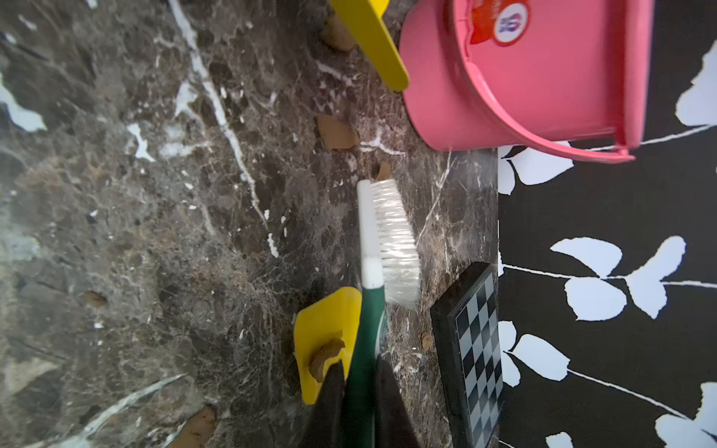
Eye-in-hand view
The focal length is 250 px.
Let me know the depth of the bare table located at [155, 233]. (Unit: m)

0.140

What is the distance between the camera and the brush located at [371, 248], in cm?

11.9

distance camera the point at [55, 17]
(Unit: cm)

11.3

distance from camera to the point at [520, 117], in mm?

212

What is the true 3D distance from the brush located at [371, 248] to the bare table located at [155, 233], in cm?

12.1

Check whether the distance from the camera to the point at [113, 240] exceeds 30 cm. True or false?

false

